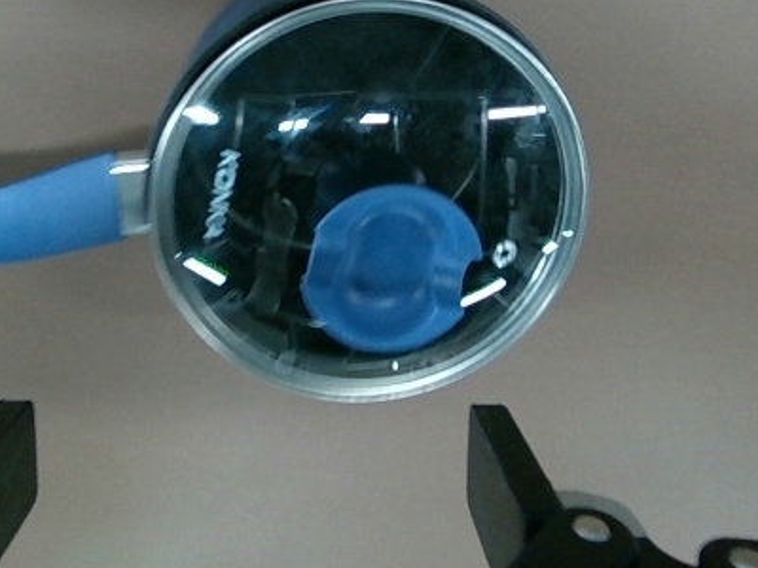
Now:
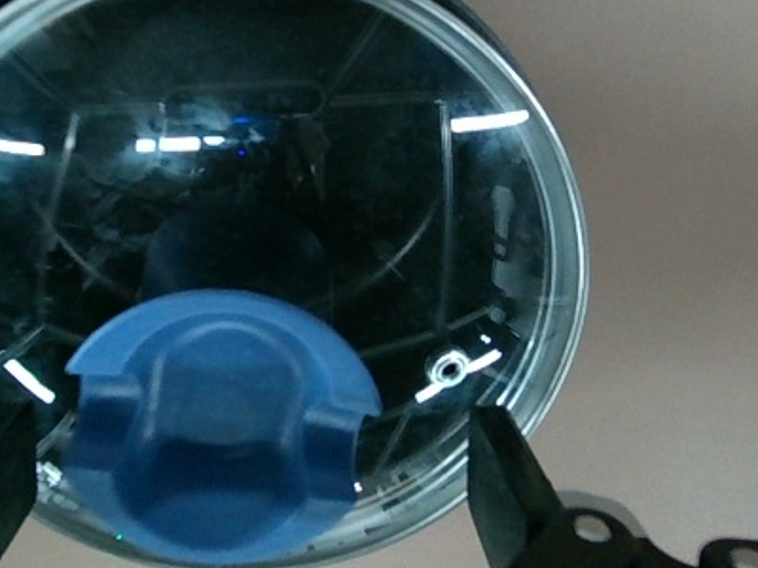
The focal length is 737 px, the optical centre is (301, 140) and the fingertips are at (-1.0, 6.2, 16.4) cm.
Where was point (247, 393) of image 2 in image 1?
[401, 252]
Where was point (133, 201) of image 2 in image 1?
[304, 154]
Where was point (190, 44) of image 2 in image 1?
[337, 55]
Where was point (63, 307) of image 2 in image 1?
[274, 213]
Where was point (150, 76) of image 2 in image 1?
[310, 75]
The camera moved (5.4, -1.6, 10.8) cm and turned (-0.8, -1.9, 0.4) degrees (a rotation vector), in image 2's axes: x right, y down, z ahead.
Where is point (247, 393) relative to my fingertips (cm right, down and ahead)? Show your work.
In image 1: (401, 252)
Lens distortion: small
Corrected for the turn = (401, 252) rotated by (0.8, 1.9, -0.4) degrees = (427, 241)
Shift in x = 427 - 247 = 180 px
Pixels from centre = 427 - 301 = 126 px
Depth = (focal length × move right - pixels from centre × move ahead) / shift = (737 × 5.4 - 126 × 10.8) / 180 = (3979.8 - 1360.8) / 180 = 2619 / 180 = 14.6 cm
Right of the camera = (x - centre x) × depth / focal length = (247 - 301) × 14.6 / 737 = -1.1 cm
Down from the camera = (y - centre y) × depth / focal length = (393 - 140) × 14.6 / 737 = 5.0 cm
From the fingertips = (right, down, depth) - fingertips = (-1.1, 5.0, 14.6) - (-1.0, 6.2, 16.4) = (-0.1, -1.2, -1.8) cm
Between the fingers? maybe
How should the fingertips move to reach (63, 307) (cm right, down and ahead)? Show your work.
In image 1: (274, 213)
Lens distortion: small
Corrected for the turn = (274, 213) rotated by (0.8, 1.9, -0.4) degrees = (299, 203)
Shift in x = 299 - 63 = 236 px
Pixels from centre = 299 - 301 = -2 px
Depth = (focal length × move right - pixels from centre × move ahead) / shift = (737 × 5.4 - (-2) × 10.8) / 236 = (3979.8 - (-21.6)) / 236 = 4001.4 / 236 = 17.0 cm
Right of the camera = (x - centre x) × depth / focal length = (63 - 301) × 17.0 / 737 = -5.5 cm
Down from the camera = (y - centre y) × depth / focal length = (307 - 140) × 17.0 / 737 = 3.9 cm
From the fingertips = (right, down, depth) - fingertips = (-5.5, 3.9, 17.0) - (-1.0, 6.2, 16.4) = (-4.5, -2.3, 0.6) cm
Between the fingers? no
